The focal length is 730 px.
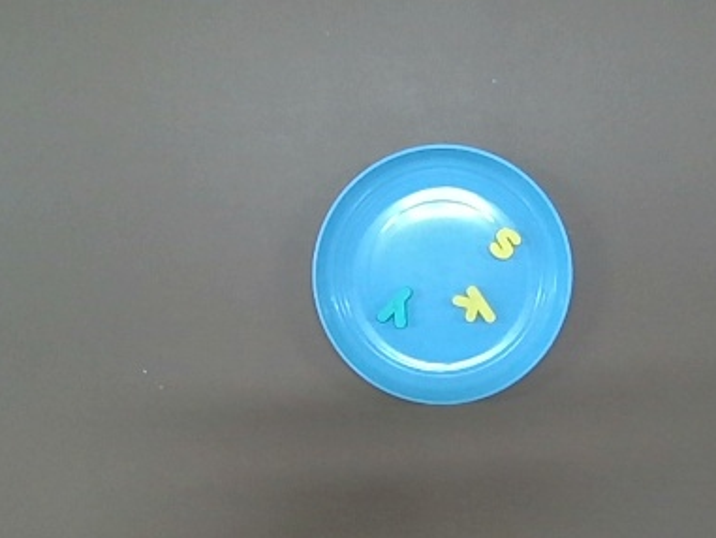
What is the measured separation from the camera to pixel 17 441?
60.6cm

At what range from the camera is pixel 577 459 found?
0.574 meters

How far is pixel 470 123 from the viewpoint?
570mm

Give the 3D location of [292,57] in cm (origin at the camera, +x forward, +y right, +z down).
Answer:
(57.8, -4.9, -16.0)

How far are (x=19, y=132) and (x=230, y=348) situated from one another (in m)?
0.233

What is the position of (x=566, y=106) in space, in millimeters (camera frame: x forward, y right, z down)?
(564, 161, -124)

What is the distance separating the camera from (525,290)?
0.563 metres

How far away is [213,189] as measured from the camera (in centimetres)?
58.6

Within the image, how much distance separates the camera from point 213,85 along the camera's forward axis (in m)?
0.583

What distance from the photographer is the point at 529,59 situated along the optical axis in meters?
0.565

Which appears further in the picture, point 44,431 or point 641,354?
point 44,431

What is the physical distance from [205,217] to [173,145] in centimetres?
6.0

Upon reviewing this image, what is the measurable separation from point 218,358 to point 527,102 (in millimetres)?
315

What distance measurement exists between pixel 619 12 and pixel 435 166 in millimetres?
183

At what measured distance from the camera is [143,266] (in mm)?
593

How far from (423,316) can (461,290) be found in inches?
1.42

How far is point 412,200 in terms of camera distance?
0.569 meters

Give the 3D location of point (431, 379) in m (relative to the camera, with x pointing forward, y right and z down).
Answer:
(0.566, 0.058, 0.087)

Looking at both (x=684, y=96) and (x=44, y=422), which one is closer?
(x=684, y=96)

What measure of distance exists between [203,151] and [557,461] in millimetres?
375
